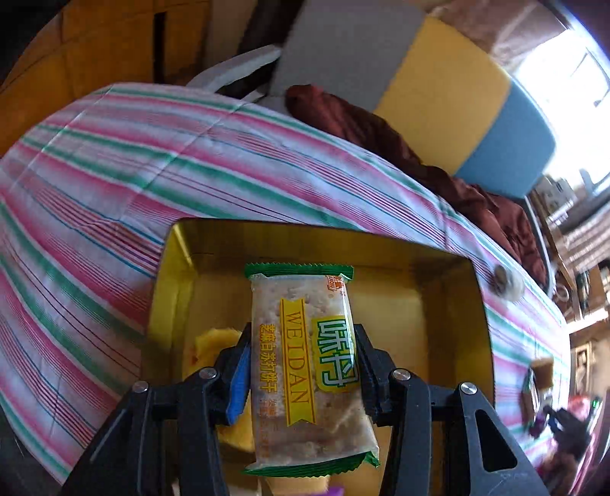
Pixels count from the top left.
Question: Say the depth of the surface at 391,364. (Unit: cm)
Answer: Depth: 8.2 centimeters.

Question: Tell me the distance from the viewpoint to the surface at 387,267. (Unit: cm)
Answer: It's 22.1 centimeters away.

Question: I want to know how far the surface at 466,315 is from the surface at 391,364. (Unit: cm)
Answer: My estimate is 17.6 centimeters.

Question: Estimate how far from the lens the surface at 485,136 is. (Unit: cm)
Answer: I'd estimate 54.4 centimeters.

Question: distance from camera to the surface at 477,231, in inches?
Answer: It's 12.6 inches away.

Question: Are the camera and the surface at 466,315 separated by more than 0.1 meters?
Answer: Yes

